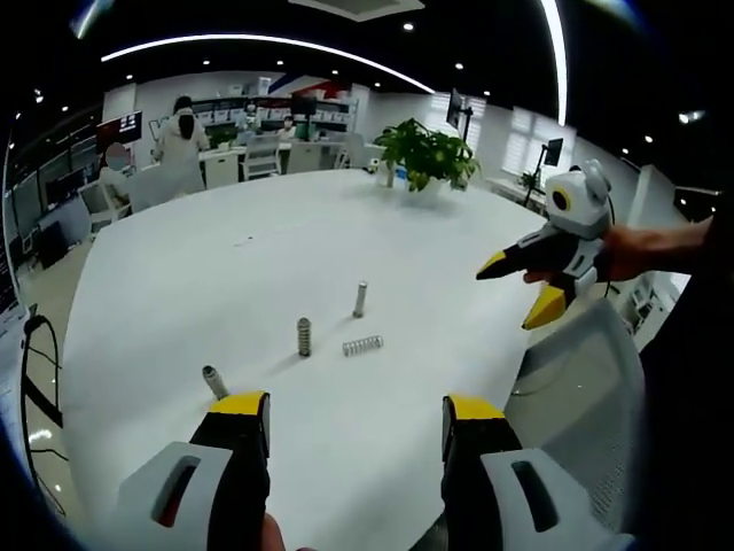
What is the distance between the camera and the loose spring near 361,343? 313 millimetres
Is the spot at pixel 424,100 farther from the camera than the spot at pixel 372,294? Yes
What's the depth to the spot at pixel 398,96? 5197 millimetres
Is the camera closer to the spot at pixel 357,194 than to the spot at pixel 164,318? No
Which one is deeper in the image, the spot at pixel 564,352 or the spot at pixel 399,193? The spot at pixel 399,193
